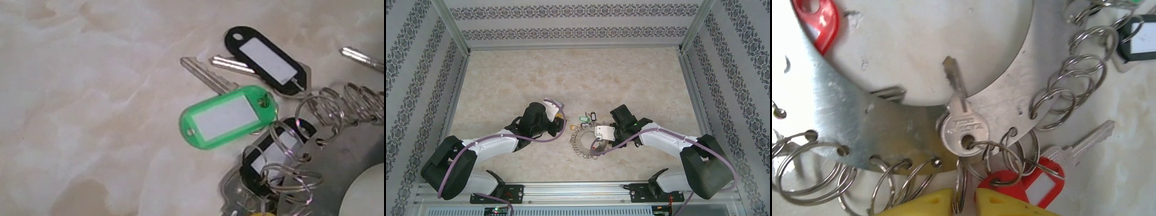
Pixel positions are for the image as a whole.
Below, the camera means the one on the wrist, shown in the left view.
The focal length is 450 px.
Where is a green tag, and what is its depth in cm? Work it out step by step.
Pixel: (229, 115)
Edges: (220, 94), (236, 138)
Apparent span = sqrt((236 - 220)**2 + (138 - 94)**2) = 47 px
Physical span ~ 2.3 cm
Distance = focal length * physical span / apparent span = 450 * 2.3 / 47 = 22.0 cm
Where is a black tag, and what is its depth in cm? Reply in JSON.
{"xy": [267, 56], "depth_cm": 23.3}
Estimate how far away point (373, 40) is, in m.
0.254
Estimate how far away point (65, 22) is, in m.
0.227
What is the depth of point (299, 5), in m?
0.259
